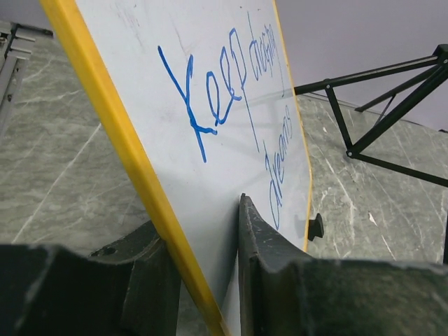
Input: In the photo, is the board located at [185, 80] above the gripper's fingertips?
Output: yes
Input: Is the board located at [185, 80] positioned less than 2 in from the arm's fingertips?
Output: no
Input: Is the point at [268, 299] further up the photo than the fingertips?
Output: no
